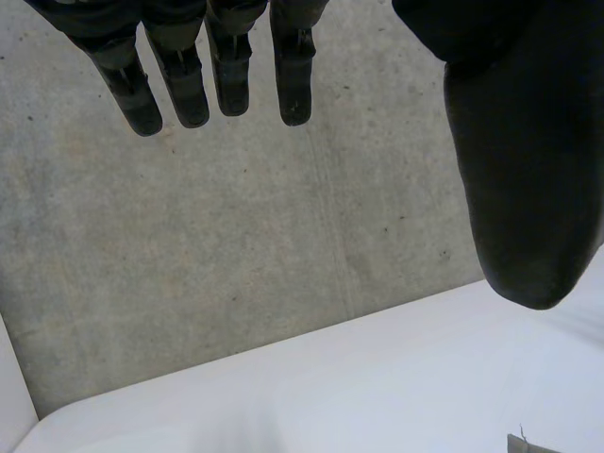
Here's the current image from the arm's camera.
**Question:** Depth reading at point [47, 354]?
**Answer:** approximately 61.1 cm

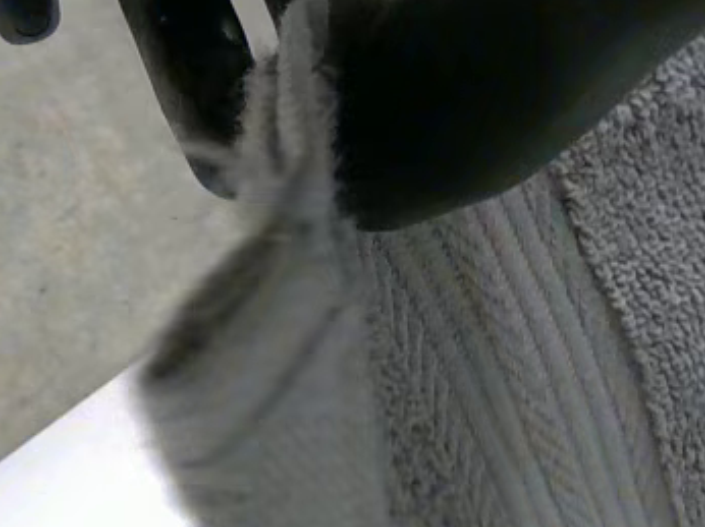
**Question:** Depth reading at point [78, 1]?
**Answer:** approximately 63.6 cm

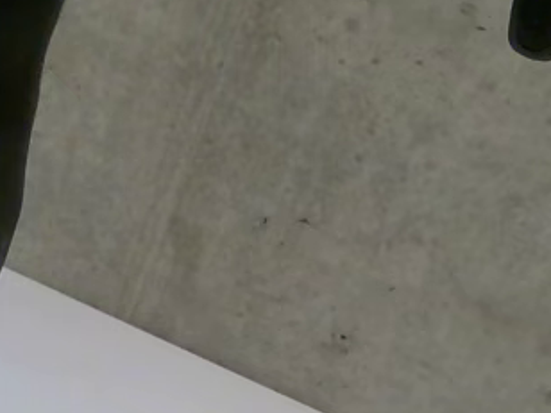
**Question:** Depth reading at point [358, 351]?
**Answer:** approximately 66.5 cm

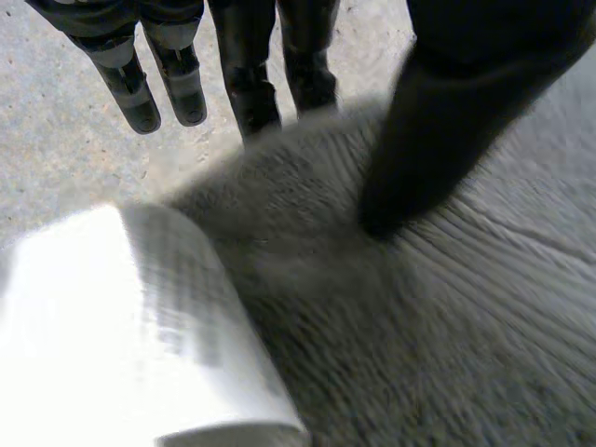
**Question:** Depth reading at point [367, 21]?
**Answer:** approximately 55.1 cm

